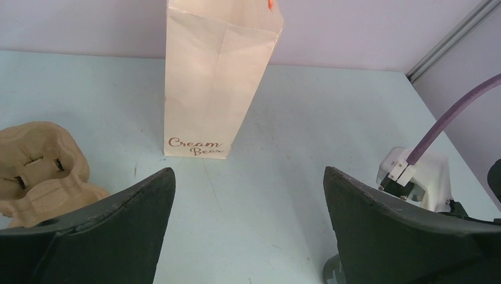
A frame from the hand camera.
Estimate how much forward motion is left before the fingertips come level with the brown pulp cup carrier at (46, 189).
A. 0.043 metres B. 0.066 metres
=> B
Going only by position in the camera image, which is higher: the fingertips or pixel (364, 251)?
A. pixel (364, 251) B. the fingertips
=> B
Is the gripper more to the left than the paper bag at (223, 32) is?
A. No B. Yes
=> A
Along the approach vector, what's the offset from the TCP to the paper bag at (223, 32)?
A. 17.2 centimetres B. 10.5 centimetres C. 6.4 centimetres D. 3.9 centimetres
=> A
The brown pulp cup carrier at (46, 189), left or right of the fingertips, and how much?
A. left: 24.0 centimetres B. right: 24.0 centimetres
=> A
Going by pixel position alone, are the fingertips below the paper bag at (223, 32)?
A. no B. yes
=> B
